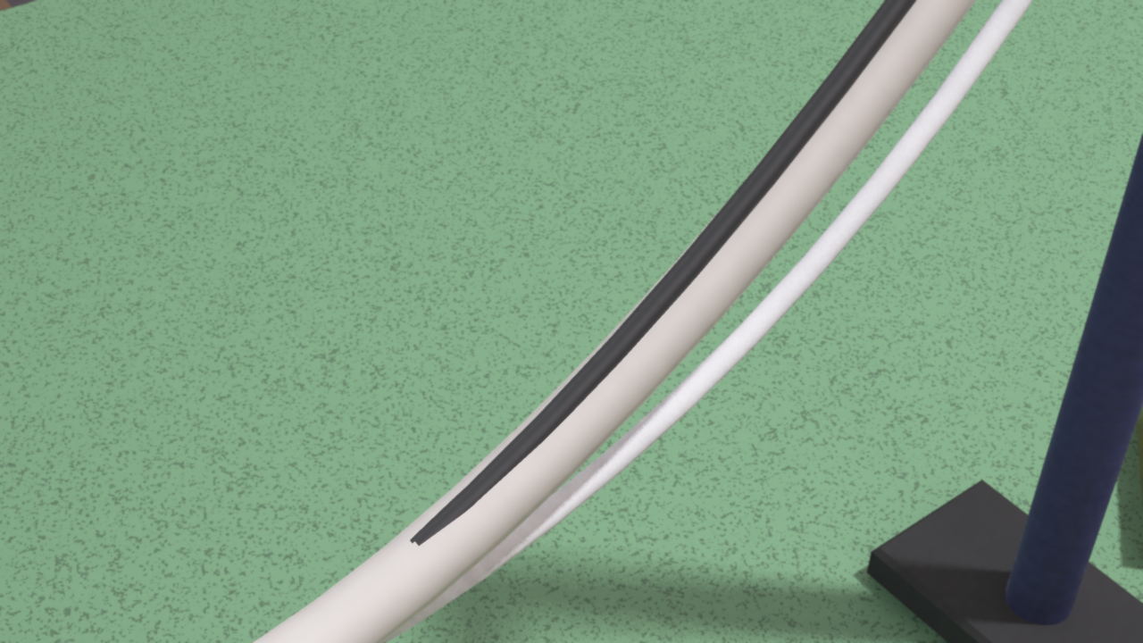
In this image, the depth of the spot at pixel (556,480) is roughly 30.3 cm.
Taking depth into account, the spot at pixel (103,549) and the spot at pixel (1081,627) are 32.6 cm apart.
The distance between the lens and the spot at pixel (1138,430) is 60.6 cm.
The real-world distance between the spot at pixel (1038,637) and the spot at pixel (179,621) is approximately 27.8 cm.
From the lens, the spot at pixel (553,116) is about 76.2 cm away.
